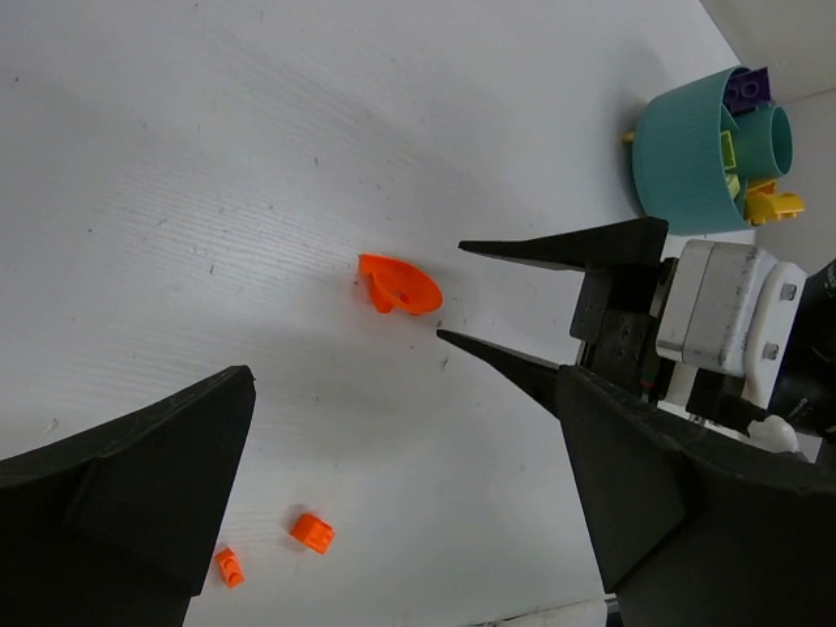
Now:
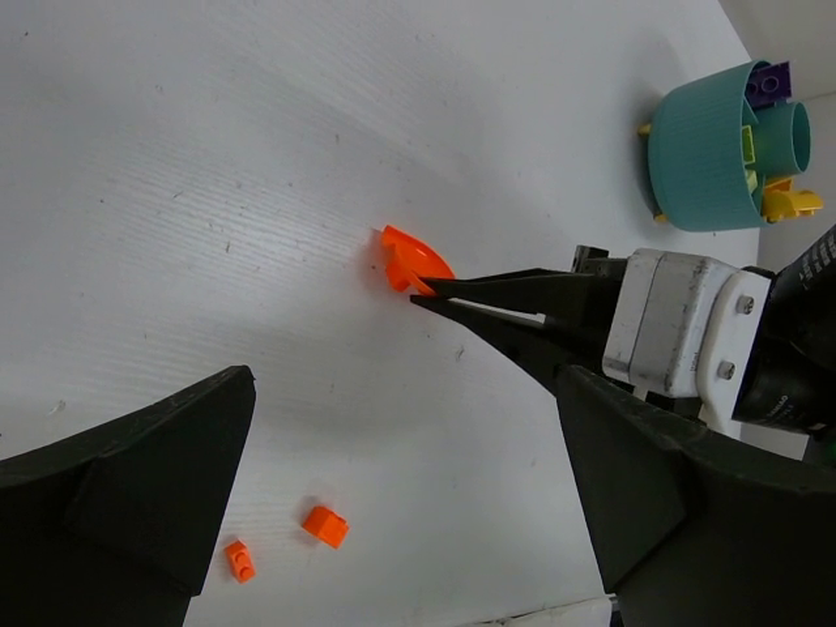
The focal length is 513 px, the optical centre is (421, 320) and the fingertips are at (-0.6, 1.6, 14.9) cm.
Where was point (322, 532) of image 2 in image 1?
[308, 538]
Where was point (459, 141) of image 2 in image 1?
[439, 158]
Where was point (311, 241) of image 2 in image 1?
[293, 260]
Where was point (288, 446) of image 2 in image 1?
[274, 456]
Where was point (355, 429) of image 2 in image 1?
[341, 439]
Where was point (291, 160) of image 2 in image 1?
[272, 183]
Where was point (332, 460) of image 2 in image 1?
[318, 469]
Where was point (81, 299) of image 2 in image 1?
[71, 323]
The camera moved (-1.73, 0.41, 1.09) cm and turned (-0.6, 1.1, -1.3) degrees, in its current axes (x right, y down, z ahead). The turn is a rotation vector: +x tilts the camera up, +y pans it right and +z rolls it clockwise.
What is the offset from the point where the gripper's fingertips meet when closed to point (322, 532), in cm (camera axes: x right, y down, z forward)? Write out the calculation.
Match in image 1: (308, 538)
Lens distortion: small
With the camera's turn undone = (308, 538) rotated by (0.6, -1.1, 1.3) degrees = (293, 530)
Parallax in x = 293 - 322 = -29 px
Pixels from centre = 293 - 421 = -128 px
Depth = (focal length * move right - pixels from centre * move ahead) / parallax = (513 * (-1.73) - (-128) * 1.09) / (-29) = (-887.49 - (-139.52)) / (-29) = -747.97 / (-29) = 25.8 cm
Right of the camera = (x - centre x) * depth / focal length = (322 - 421) * 25.8 / 513 = -5.0 cm
Down from the camera = (y - centre y) * depth / focal length = (532 - 320) * 25.8 / 513 = 10.7 cm
Offset = (right, down, depth) - fingertips = (-5.0, 10.7, 25.8) - (-0.6, 1.6, 14.9) = (-4.4, 9.1, 10.9) cm
If I closed now, would that point be between the fingertips? no
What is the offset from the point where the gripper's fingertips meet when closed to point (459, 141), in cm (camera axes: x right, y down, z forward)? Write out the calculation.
Match in image 1: (439, 158)
Lens distortion: small
With the camera's turn undone = (439, 158) rotated by (0.6, -1.1, 1.3) degrees = (433, 153)
Parallax in x = 433 - 459 = -26 px
Pixels from centre = 433 - 421 = 12 px
Depth = (focal length * move right - pixels from centre * move ahead) / parallax = (513 * (-1.73) - 12 * 1.09) / (-26) = (-887.49 - 13.08) / (-26) = -900.57 / (-26) = 34.6 cm
Right of the camera = (x - centre x) * depth / focal length = (459 - 421) * 34.6 / 513 = 2.6 cm
Down from the camera = (y - centre y) * depth / focal length = (141 - 320) * 34.6 / 513 = -12.1 cm
Offset = (right, down, depth) - fingertips = (2.6, -12.1, 34.6) - (-0.6, 1.6, 14.9) = (3.2, -13.7, 19.7) cm
If I closed now, would that point be between the fingertips? no
